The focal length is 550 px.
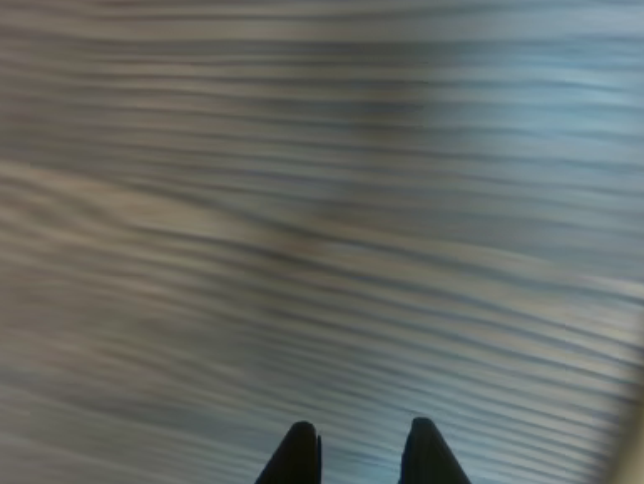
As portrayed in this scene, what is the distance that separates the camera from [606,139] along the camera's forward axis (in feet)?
0.473

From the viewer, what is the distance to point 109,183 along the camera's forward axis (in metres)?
0.175

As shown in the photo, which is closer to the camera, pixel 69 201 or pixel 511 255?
pixel 511 255

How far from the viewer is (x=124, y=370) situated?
0.186 metres

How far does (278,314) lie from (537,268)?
0.261ft

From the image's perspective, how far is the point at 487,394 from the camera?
0.536 ft

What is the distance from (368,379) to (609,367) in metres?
0.072

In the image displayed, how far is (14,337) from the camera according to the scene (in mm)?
192

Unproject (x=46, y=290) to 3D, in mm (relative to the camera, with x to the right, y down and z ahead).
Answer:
(-92, 16, 186)

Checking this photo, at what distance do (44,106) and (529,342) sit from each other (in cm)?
16.6

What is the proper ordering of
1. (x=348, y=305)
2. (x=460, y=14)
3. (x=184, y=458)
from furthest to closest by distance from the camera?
(x=184, y=458), (x=348, y=305), (x=460, y=14)

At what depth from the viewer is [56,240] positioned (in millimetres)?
182

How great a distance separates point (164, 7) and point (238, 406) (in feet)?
0.410

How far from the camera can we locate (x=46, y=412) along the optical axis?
19.5 centimetres

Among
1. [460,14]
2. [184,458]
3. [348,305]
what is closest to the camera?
[460,14]

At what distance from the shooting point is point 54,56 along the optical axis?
0.171 meters

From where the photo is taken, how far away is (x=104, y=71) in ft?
0.555

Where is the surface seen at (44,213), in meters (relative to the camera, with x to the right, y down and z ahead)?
(-0.090, -0.009, 0.181)

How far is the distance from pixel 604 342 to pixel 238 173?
0.120 meters

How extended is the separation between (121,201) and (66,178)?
0.065ft

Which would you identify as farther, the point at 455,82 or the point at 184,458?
the point at 184,458

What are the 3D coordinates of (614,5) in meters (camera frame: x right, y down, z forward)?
(0.077, -0.062, 0.138)
